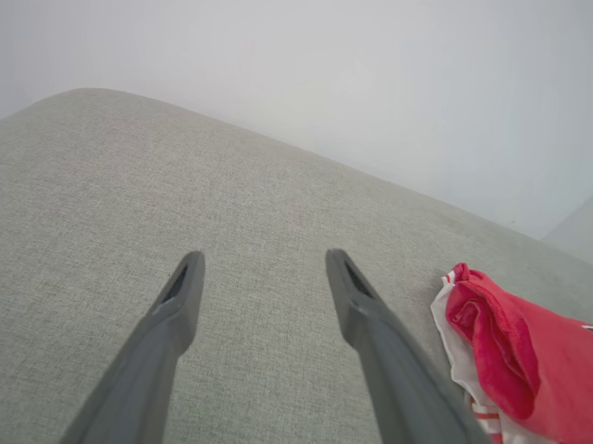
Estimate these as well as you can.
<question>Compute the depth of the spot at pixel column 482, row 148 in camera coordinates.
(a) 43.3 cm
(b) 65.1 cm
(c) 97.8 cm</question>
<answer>b</answer>
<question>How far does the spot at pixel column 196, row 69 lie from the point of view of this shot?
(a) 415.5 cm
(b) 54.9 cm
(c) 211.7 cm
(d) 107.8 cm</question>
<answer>b</answer>
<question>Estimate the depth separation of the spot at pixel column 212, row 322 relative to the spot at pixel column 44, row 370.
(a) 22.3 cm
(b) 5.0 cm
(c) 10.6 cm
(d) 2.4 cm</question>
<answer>b</answer>
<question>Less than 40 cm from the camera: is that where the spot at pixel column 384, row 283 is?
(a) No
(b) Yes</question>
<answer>b</answer>
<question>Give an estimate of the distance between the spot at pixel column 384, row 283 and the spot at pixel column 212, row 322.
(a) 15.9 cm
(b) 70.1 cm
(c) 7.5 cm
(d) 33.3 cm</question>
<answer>a</answer>
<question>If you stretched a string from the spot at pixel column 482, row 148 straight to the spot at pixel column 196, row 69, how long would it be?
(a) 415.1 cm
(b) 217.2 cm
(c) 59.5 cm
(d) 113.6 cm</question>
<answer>c</answer>
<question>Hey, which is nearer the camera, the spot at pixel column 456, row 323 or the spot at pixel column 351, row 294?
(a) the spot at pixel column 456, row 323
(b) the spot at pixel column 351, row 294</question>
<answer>b</answer>
